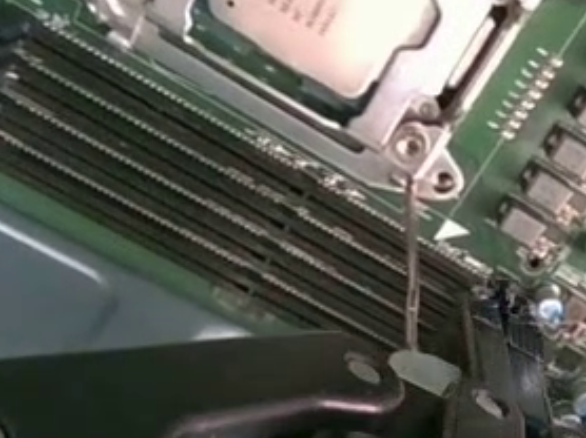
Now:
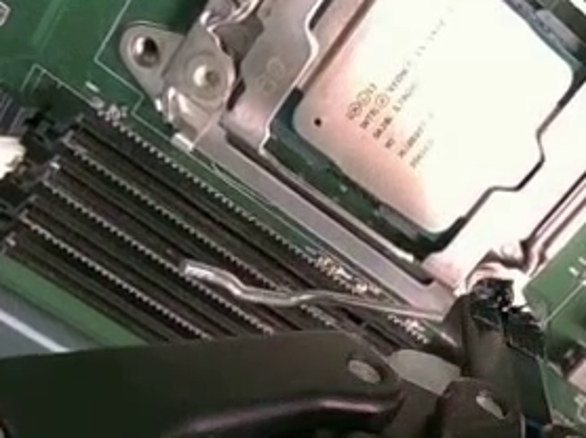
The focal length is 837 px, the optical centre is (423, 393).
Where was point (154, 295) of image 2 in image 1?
[117, 189]
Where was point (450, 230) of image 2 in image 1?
[366, 94]
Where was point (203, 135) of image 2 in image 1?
[137, 34]
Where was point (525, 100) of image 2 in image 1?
out of view
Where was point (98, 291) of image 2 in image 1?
[69, 191]
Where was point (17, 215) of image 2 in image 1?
out of view
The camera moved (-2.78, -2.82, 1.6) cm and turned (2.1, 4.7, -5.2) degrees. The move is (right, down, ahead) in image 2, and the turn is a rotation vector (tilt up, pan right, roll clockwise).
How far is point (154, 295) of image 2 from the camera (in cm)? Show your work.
Match in image 1: (117, 189)
Lens distortion: small
With the camera's turn undone = (117, 189) rotated by (-2.1, -4.7, 5.2) degrees = (59, 184)
Shift in y = 184 - 295 = -111 px
Pixels from centre = 184 - 393 = -209 px
Depth = (focal length * move down - pixels from centre * move ahead) / shift = (837 * (-2.82) - (-209) * 1.6) / (-111) = (-2360.34 - (-334.4)) / (-111) = -2025.94 / (-111) = 18.3 cm
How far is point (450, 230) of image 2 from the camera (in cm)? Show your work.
Match in image 1: (366, 94)
Lens distortion: small
With the camera's turn undone = (366, 94) rotated by (-2.1, -4.7, 5.2) degrees = (324, 119)
Shift in x = 324 - 450 = -126 px
Pixels from centre = 324 - 423 = -99 px
Depth = (focal length * move right - pixels from centre * move ahead) / shift = (837 * (-2.78) - (-99) * 1.6) / (-126) = (-2326.86 - (-158.4)) / (-126) = -2168.46 / (-126) = 17.2 cm
